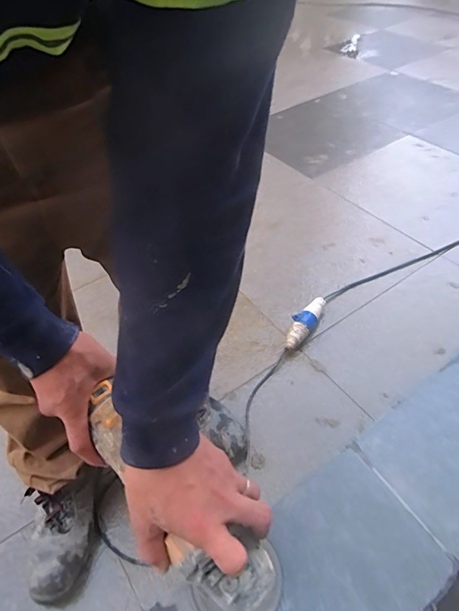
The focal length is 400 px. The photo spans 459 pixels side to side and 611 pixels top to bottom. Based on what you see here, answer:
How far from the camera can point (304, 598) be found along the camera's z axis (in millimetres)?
380

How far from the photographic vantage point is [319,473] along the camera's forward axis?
1.496 ft

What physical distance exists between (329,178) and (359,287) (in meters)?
0.602

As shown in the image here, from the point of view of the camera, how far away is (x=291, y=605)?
0.376 metres

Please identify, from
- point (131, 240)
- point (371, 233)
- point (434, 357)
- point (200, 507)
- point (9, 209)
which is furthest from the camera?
point (371, 233)

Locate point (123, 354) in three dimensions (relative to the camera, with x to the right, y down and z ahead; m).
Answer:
(-0.085, 0.039, 0.320)

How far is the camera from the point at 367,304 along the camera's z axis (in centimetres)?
114.7

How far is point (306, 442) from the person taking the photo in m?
0.896

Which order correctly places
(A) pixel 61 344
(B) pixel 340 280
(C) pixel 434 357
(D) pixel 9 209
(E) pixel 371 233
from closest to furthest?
(A) pixel 61 344 → (D) pixel 9 209 → (C) pixel 434 357 → (B) pixel 340 280 → (E) pixel 371 233

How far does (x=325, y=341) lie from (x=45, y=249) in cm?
76.2

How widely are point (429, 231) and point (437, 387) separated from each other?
991 millimetres

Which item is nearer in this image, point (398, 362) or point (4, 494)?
point (4, 494)

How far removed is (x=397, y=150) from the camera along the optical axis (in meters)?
1.752

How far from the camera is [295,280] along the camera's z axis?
3.968 ft

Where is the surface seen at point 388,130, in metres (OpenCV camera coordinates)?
(0.755, -0.830, 1.874)

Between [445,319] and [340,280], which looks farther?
[340,280]

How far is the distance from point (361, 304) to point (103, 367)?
89.1 centimetres

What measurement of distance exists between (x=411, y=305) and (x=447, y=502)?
78.8 cm

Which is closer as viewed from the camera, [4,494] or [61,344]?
[61,344]

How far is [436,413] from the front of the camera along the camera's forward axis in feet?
1.611

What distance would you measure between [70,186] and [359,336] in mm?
867

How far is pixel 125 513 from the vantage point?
84.5 centimetres

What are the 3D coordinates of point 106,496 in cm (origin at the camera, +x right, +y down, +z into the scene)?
(-26.0, 40.7, 85.1)
